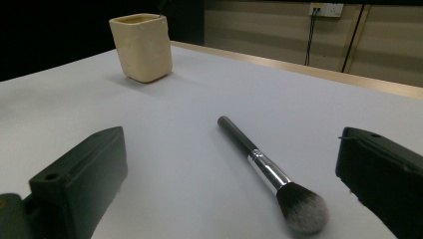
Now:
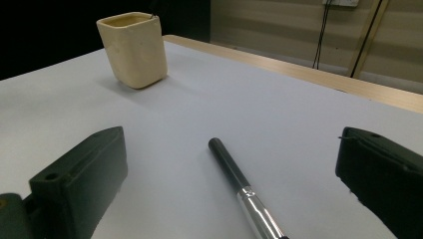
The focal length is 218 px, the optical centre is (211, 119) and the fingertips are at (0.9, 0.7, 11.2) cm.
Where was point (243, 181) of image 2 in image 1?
[252, 147]
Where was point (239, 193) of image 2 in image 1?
[250, 155]
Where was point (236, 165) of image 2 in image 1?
[245, 135]
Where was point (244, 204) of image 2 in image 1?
[255, 163]
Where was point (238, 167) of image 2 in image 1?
[247, 137]
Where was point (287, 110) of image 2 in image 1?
[286, 96]
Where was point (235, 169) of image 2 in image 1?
[244, 138]
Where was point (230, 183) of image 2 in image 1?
[241, 150]
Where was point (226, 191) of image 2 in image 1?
[237, 159]
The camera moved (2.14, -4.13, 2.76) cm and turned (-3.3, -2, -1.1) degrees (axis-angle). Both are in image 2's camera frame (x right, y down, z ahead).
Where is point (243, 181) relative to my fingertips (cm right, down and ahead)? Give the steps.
In image 1: (252, 147)
Lens distortion: small
Without the rotation = (252, 147) rotated by (3.3, 2, 1.1) degrees = (259, 135)
Parallax in y = 135 − 181 = -46 px
Pixels from centre = 135 − 119 = 16 px
Depth = (focal length × move down − pixels from centre × move ahead) ÷ parallax = (218 × (-4.13) − 16 × 2.76) ÷ (-46) = (-900.34 − 44.16) ÷ (-46) = -944.5 ÷ (-46) = 20.5 cm
Right of the camera = (x − centre x) × depth ÷ focal length = (243 − 211) × 20.5 ÷ 218 = 3.0 cm
Down from the camera = (y − centre y) × depth ÷ focal length = (181 − 119) × 20.5 ÷ 218 = 5.8 cm
From the fingertips = (right, down, depth) − fingertips = (3.0, 5.8, 20.5) − (0.9, 0.7, 11.2) = (2.1, 5.1, 9.3) cm
Between the fingers? no
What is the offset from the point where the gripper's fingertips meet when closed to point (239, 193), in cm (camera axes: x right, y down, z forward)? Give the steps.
In image 1: (250, 155)
Lens distortion: small
Without the rotation = (250, 155) rotated by (3.3, 2, 1.1) degrees = (257, 143)
Parallax in y = 143 − 193 = -50 px
Pixels from centre = 143 − 119 = 24 px
Depth = (focal length × move down − pixels from centre × move ahead) ÷ parallax = (218 × (-4.13) − 24 × 2.76) ÷ (-50) = (-900.34 − 66.24) ÷ (-50) = -966.58 ÷ (-50) = 19.3 cm
Right of the camera ≈ 2.6 cm
Down from the camera ≈ 6.7 cm
From the fingertips = (right, down, depth) − fingertips = (2.6, 6.7, 19.3) − (0.9, 0.7, 11.2) = (1.7, 6.0, 8.1) cm
Between the fingers? no
